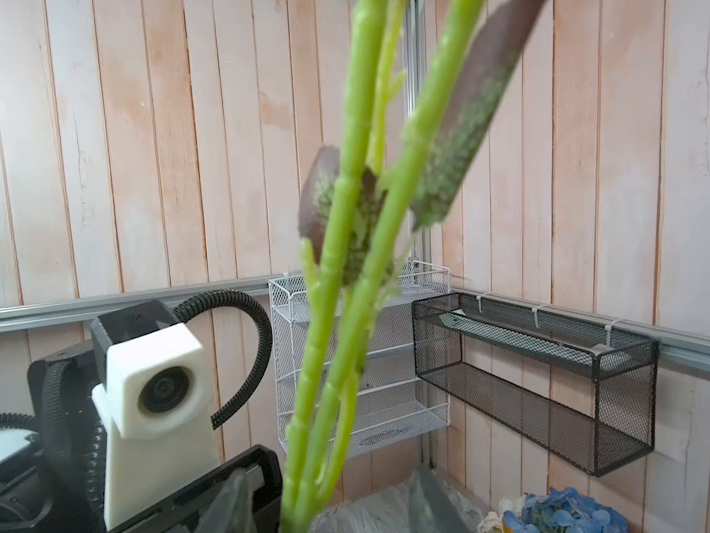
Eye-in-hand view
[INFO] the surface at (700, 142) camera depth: 0.486 meters
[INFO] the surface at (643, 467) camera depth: 0.567 meters
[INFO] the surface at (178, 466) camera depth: 0.169 meters
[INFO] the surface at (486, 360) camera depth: 0.778 meters
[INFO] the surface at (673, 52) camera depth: 0.500 meters
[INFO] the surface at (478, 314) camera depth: 0.719 meters
